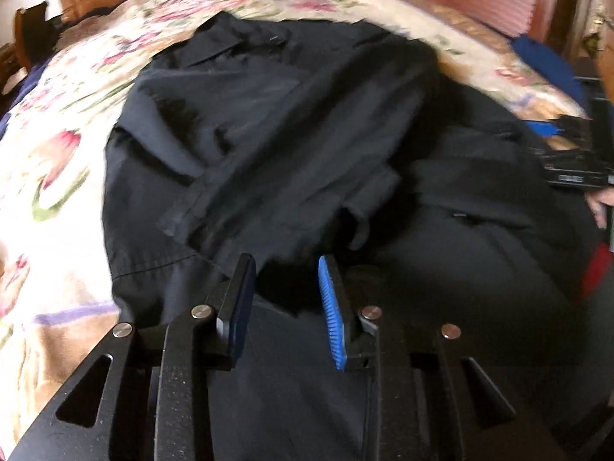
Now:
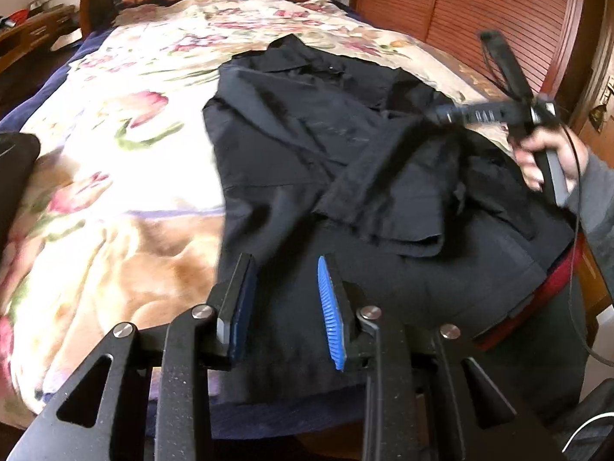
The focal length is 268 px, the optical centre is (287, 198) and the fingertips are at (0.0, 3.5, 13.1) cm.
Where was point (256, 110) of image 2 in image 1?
[156, 134]
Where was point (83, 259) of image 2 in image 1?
[14, 379]
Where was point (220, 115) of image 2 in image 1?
[116, 154]
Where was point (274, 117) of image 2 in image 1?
[177, 139]
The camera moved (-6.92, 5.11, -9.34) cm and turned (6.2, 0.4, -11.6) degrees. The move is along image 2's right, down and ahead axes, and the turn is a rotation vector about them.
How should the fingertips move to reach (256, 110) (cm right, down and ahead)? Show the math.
Same point in image 1: (156, 134)
Lens distortion: too large to triangulate
Estimated depth ≈ 30.9 cm
Right of the camera ≈ -3.7 cm
Down from the camera ≈ -10.7 cm
Offset = (right, down, depth) − fingertips = (-3.7, -10.7, 30.9) − (0.0, 3.5, 13.1) = (-3.7, -14.2, 17.8) cm
Between the fingers? no
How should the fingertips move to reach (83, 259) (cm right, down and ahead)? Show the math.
Same point in image 1: (14, 379)
Lens distortion: too large to triangulate
Estimated depth ≈ 15.3 cm
Right of the camera ≈ -15.3 cm
Down from the camera ≈ 4.5 cm
Offset = (right, down, depth) − fingertips = (-15.3, 4.5, 15.3) − (0.0, 3.5, 13.1) = (-15.3, 1.0, 2.2) cm
Between the fingers? no
